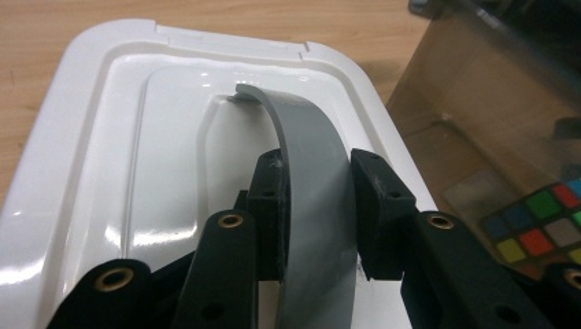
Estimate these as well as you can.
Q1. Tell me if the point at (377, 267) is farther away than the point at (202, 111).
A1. no

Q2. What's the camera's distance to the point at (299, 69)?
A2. around 8.0 in

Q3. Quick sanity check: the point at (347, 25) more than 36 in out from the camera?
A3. no

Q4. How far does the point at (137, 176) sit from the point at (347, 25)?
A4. around 13.5 in

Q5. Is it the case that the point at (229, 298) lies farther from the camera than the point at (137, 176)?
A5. no

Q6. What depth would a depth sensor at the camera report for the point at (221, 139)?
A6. around 6.0 in

